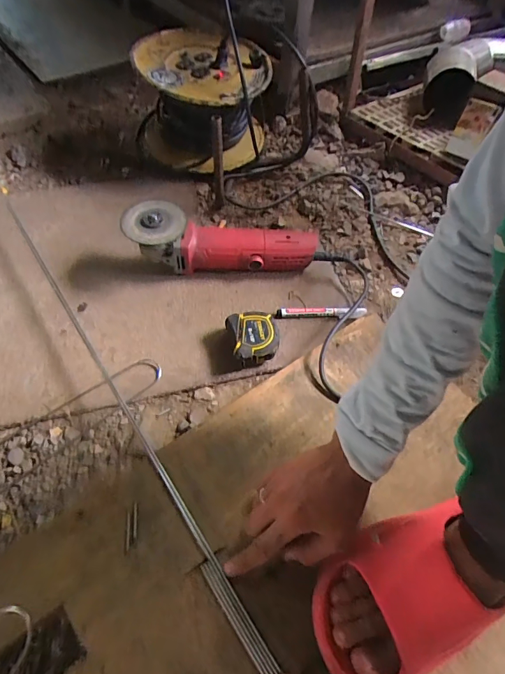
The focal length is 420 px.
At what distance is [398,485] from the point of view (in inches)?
19.24

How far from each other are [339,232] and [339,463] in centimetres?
50.4

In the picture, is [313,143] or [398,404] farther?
[313,143]

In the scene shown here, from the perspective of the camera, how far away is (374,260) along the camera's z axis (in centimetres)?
74.3

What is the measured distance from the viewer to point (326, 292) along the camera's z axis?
0.68 metres

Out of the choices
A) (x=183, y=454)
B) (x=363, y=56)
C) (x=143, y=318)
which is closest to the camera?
(x=183, y=454)

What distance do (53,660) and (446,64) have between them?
3.887ft

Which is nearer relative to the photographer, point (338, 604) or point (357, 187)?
point (338, 604)

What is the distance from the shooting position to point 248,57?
75.0 centimetres

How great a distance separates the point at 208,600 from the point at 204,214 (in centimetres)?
62.2

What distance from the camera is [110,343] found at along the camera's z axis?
59.7 centimetres

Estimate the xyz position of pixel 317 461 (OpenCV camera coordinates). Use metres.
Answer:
(0.063, 0.121, 0.408)

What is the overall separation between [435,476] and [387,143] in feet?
2.38

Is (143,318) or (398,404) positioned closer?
(398,404)

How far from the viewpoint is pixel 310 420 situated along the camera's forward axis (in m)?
0.53

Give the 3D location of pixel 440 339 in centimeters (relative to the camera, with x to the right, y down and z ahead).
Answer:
(16.2, 0.2, 36.4)

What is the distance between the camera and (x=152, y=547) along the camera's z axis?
415 millimetres

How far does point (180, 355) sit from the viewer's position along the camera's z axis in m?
0.60

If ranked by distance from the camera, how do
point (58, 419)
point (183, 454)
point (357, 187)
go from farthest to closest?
point (357, 187), point (58, 419), point (183, 454)

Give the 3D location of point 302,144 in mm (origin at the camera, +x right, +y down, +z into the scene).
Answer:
(109, -418, 918)

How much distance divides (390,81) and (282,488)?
1.11m

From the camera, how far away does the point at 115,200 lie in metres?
0.74

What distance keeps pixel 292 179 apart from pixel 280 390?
50.2 centimetres
